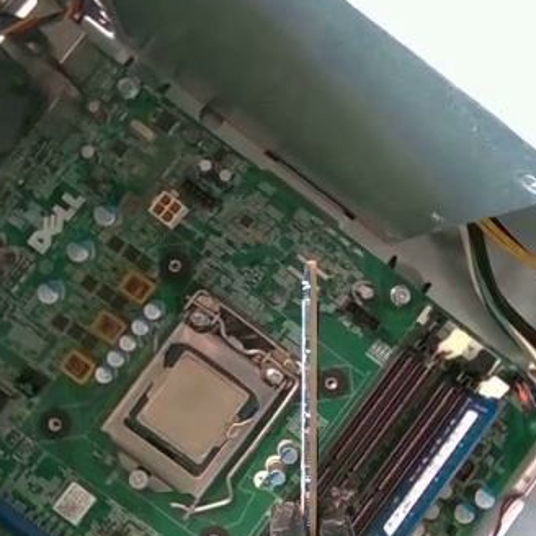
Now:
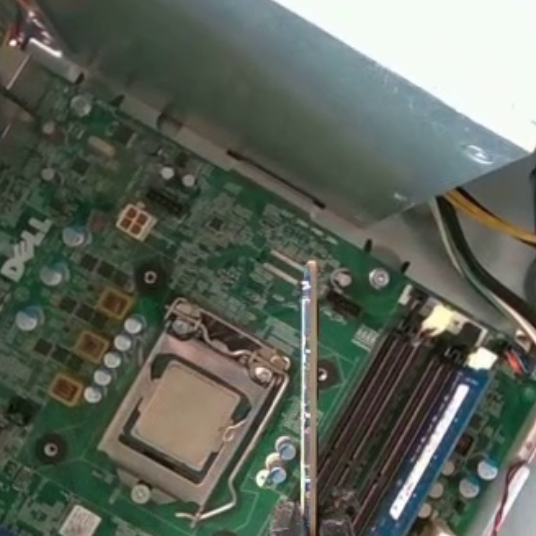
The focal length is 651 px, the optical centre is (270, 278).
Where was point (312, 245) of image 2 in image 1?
[338, 255]
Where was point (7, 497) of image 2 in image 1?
[5, 466]
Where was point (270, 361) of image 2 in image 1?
[282, 364]
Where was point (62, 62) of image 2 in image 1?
[114, 44]
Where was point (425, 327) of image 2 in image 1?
[441, 349]
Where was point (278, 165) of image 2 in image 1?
[316, 171]
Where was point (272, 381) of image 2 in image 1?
[282, 384]
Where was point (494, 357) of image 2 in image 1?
[506, 387]
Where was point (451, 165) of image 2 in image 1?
[502, 192]
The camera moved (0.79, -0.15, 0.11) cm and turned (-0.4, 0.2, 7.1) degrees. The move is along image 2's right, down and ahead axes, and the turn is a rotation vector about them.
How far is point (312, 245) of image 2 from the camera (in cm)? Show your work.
Match in image 1: (338, 255)
Lens distortion: small
Corrected for the turn = (338, 255) rotated by (0.4, -0.2, -7.1) degrees = (332, 242)
Shift in x = 332 − 312 = 20 px
Pixels from centre = 332 − 270 = 62 px
Depth = (focal length × move right − pixels from centre × move ahead) / shift = (651 × 0.79 − 62 × 0.11) / 20 = (514.29 − 6.82) / 20 = 507.47 / 20 = 25.4 cm
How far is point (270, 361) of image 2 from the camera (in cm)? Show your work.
Match in image 1: (282, 364)
Lens distortion: small
Corrected for the turn = (282, 364) rotated by (0.4, -0.2, -7.1) degrees = (290, 357)
Shift in x = 290 − 270 = 20 px
Pixels from centre = 290 − 270 = 20 px
Depth = (focal length × move right − pixels from centre × move ahead) / shift = (651 × 0.79 − 20 × 0.11) / 20 = (514.29 − 2.2) / 20 = 512.09 / 20 = 25.6 cm
